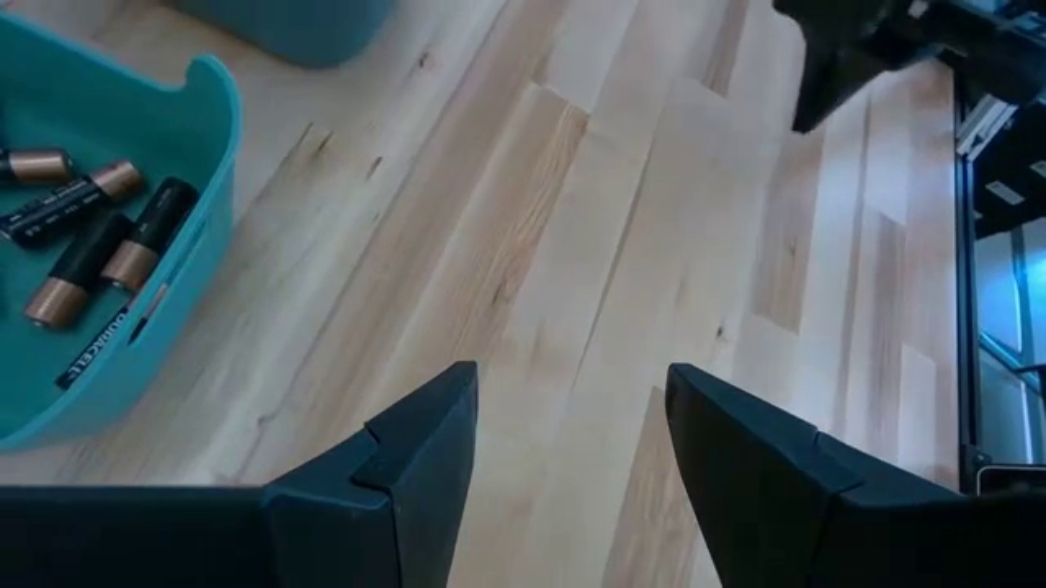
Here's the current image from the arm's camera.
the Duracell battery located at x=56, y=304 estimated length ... 1.9 in.
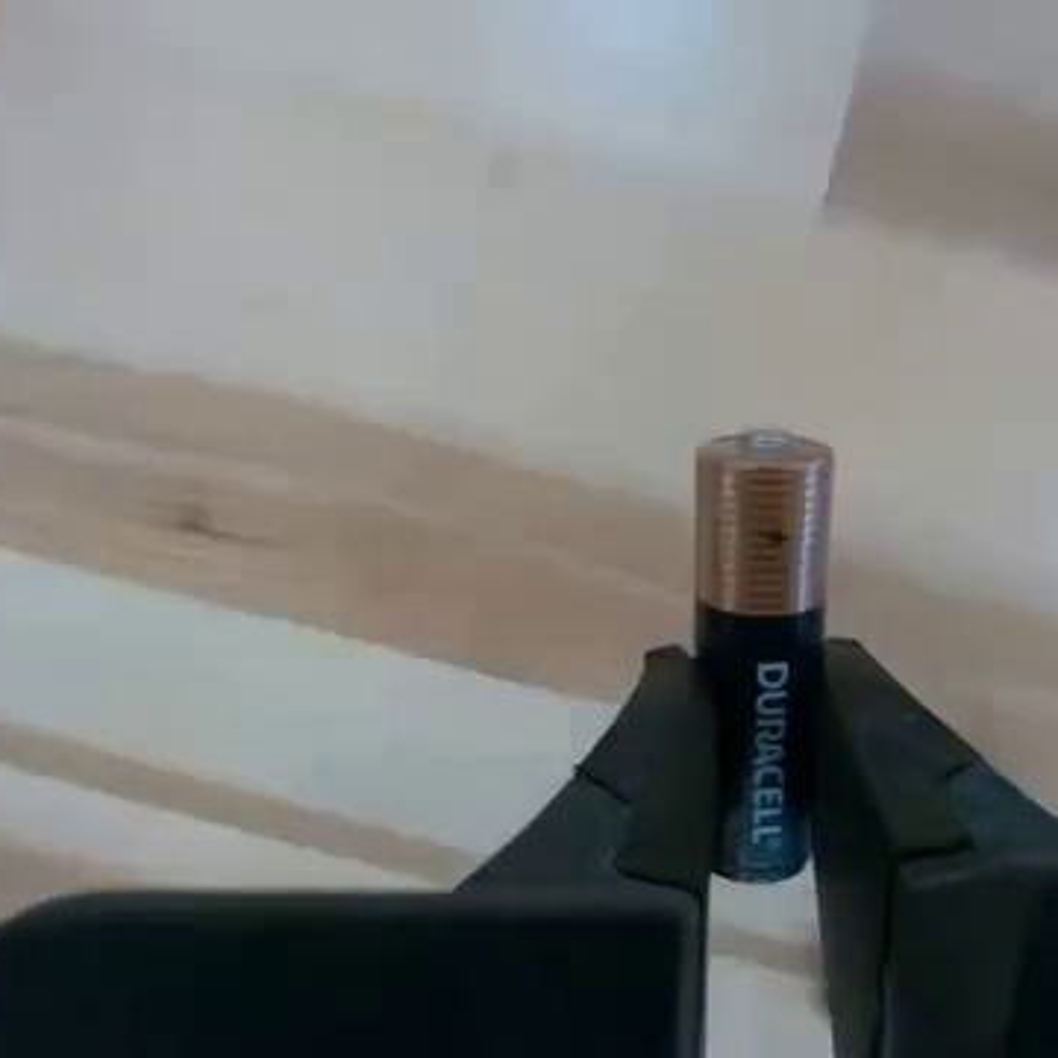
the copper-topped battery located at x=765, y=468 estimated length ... 0.7 in.
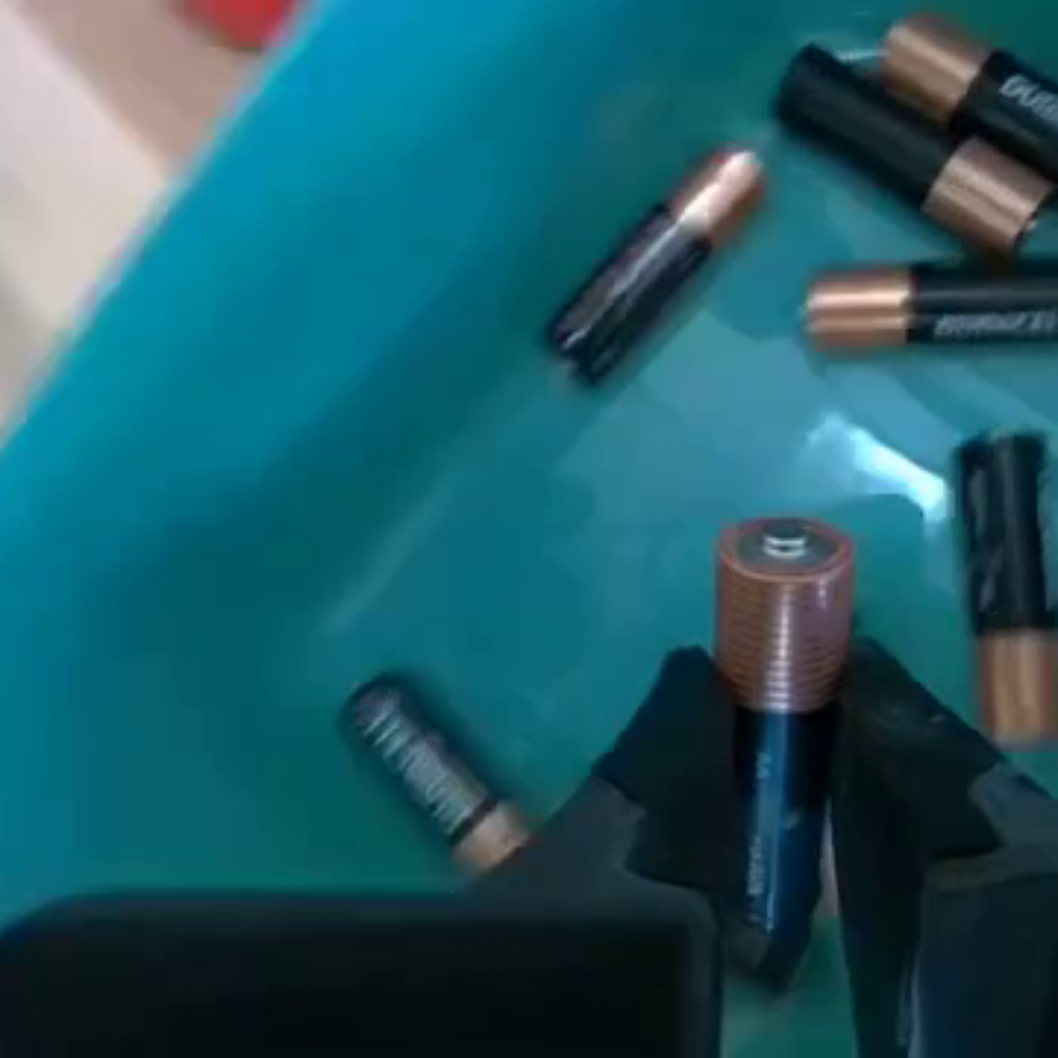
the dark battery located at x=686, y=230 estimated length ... 1.9 in.
